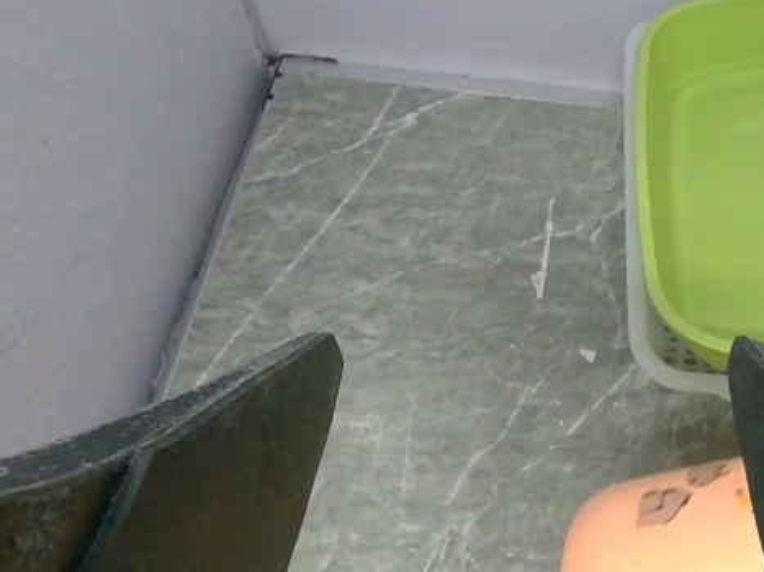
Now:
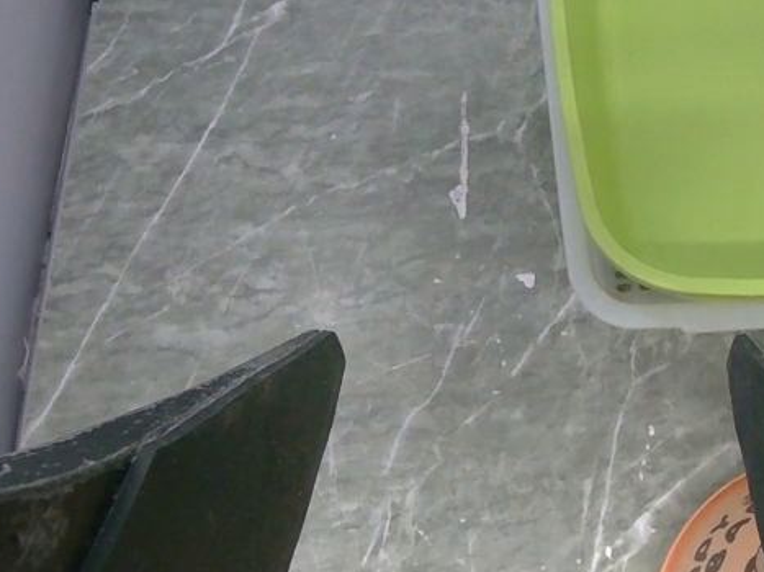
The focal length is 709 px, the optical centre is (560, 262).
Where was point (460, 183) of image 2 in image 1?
[540, 270]
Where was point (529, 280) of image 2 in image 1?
[590, 356]
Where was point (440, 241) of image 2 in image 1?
[519, 314]
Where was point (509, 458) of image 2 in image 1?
[557, 506]
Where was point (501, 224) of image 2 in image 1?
[571, 307]
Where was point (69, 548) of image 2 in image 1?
on the gripper
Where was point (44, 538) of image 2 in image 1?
on the gripper
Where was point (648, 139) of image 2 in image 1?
[704, 245]
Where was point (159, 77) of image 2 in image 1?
[310, 159]
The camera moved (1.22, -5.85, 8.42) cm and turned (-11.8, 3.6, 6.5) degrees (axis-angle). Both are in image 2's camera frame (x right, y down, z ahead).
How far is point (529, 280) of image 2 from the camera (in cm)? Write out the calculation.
Match in image 1: (590, 356)
Lens distortion: small
With the camera's turn undone = (590, 356) rotated by (11.8, -3.6, -6.5) degrees = (547, 208)
Shift in y = 208 - 280 = -72 px
Pixels from centre = 208 - 262 = -54 px
Depth = (focal length × move down - pixels from centre × move ahead) / shift = (709 × (-5.85) - (-54) × 8.42) / (-72) = (-4147.65 - (-454.68)) / (-72) = -3692.97 / (-72) = 51.3 cm
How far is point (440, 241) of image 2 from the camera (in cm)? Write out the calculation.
Match in image 1: (519, 314)
Lens distortion: small
With the camera's turn undone = (519, 314) rotated by (11.8, -3.6, -6.5) degrees = (472, 174)
Shift in y = 174 - 241 = -67 px
Pixels from centre = 174 - 262 = -88 px
Depth = (focal length × move down - pixels from centre × move ahead) / shift = (709 × (-5.85) - (-88) × 8.42) / (-67) = (-4147.65 - (-740.96)) / (-67) = -3406.69 / (-67) = 50.8 cm
